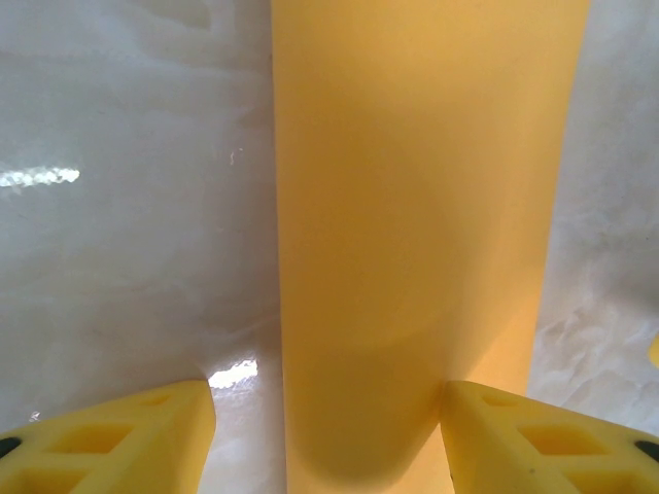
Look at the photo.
Is it more than 0.05 meters from the camera to the surface at 450,317? Yes
Depth check: is the surface at 326,416 in front of the surface at 20,178 from the camera's point of view? No
What's the z-distance of the surface at 240,44 from the camera? 0.074 meters
Tell me the distance between the surface at 20,178 and the surface at 224,148. 0.035 meters
How far apart, point to point, are the surface at 588,148 and the surface at 240,44? 0.099 meters
how much behind the surface at 224,148 is the surface at 588,148 0.036 meters
